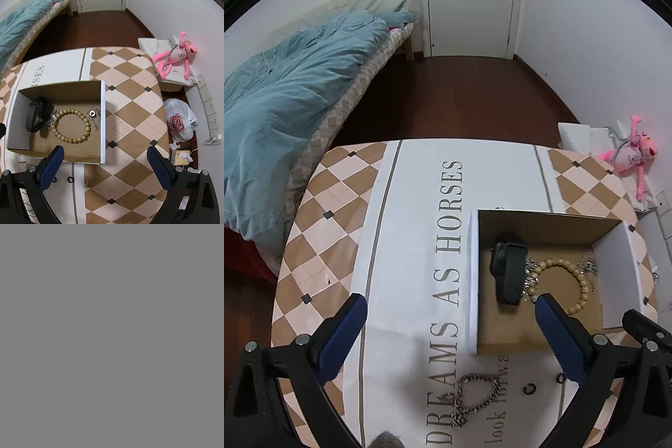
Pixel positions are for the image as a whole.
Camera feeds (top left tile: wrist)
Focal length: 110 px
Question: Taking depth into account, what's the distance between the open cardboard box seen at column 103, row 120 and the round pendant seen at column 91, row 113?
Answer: about 3.1 in

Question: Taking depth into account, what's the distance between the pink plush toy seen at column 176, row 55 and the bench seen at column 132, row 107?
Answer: about 24.4 in

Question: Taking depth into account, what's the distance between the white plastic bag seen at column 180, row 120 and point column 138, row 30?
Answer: about 50.2 in

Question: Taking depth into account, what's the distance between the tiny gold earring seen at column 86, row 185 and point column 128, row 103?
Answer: about 7.4 in

